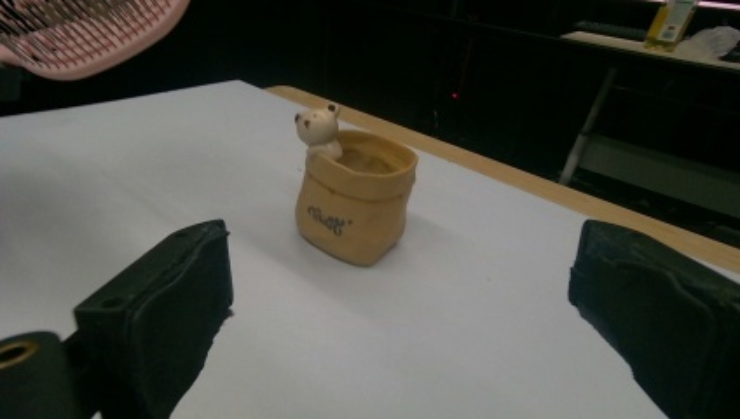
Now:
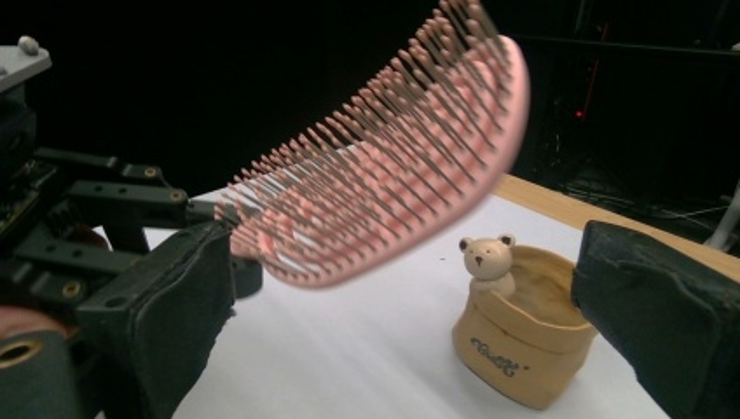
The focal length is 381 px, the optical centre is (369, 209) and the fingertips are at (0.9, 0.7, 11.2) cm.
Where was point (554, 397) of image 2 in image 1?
[378, 254]
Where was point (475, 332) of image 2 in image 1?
[310, 200]
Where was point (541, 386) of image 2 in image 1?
[365, 240]
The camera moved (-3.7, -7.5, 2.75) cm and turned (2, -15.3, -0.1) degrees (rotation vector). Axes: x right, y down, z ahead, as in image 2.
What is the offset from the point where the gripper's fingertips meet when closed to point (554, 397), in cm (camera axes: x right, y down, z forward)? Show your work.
Match in image 1: (378, 254)
Lens distortion: small
Without the rotation = (378, 254) rotated by (-2, 15.3, 0.1) degrees = (483, 270)
Disparity in y = 270 - 397 = -127 px
Pixels from centre = 270 - 209 = 61 px
Depth = (focal length * move down - pixels from centre * move ahead) / disparity = (381 * (-7.5) - 61 * 2.75) / (-127) = (-2857.5 - 167.75) / (-127) = -3025.25 / (-127) = 23.8 cm
Right of the camera = (x - centre x) * depth / focal length = (554 - 369) * 23.8 / 381 = 11.6 cm
Down from the camera = (y - centre y) * depth / focal length = (397 - 209) * 23.8 / 381 = 11.7 cm
Offset = (right, down, depth) - fingertips = (11.6, 11.7, 23.8) - (0.9, 0.7, 11.2) = (10.7, 11.0, 12.6) cm
Would closing now pinch that exact spot? no
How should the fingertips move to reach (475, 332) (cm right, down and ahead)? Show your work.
Match in image 1: (310, 200)
Lens distortion: small
Without the rotation = (310, 200) rotated by (-2, 15.3, 0.1) degrees = (412, 213)
Disparity in y = 213 - 332 = -119 px
Pixels from centre = 213 - 209 = 4 px
Depth = (focal length * move down - pixels from centre * move ahead) / disparity = (381 * (-7.5) - 4 * 2.75) / (-119) = (-2857.5 - 11) / (-119) = -2868.5 / (-119) = 24.1 cm
Right of the camera = (x - centre x) * depth / focal length = (475 - 369) * 24.1 / 381 = 6.7 cm
Down from the camera = (y - centre y) * depth / focal length = (332 - 209) * 24.1 / 381 = 7.8 cm
Offset = (right, down, depth) - fingertips = (6.7, 7.8, 24.1) - (0.9, 0.7, 11.2) = (5.8, 7.1, 12.9) cm
Would closing now pinch that exact spot? no
